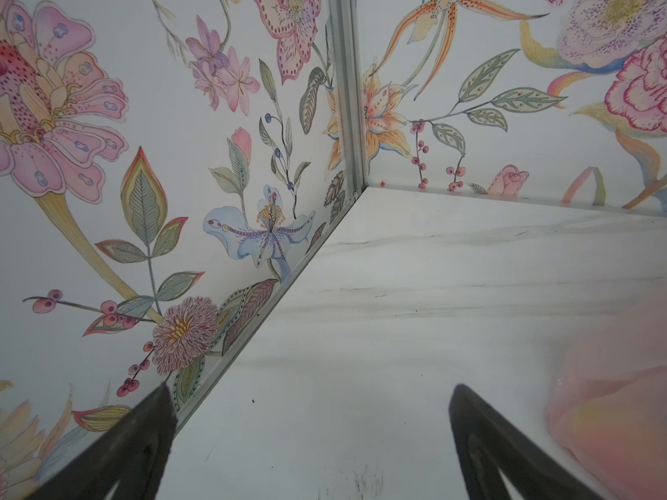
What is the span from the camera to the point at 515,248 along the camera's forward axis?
0.40m

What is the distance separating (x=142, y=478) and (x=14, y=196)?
221 millimetres

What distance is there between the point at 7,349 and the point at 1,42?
19.9 cm

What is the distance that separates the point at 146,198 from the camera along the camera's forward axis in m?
0.26

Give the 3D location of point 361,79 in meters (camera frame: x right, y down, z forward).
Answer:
(0.050, -0.298, 0.521)

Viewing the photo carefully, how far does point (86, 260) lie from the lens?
0.23 meters

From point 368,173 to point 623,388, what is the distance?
50.4cm

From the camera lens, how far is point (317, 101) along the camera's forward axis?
472 millimetres

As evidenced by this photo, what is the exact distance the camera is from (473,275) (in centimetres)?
37.6

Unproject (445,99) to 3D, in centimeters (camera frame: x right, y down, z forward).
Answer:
(18.8, -24.0, 48.9)

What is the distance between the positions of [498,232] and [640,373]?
0.26 metres

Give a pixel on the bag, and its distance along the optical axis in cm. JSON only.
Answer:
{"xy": [631, 389], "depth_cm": 19.5}

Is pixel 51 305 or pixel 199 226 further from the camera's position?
pixel 199 226

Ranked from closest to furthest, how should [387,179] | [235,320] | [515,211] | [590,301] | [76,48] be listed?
[76,48], [590,301], [235,320], [515,211], [387,179]

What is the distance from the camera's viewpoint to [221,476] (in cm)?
24.0

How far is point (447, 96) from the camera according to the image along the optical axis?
1.591 feet

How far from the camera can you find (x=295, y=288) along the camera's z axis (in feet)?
1.31

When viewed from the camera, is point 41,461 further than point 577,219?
No
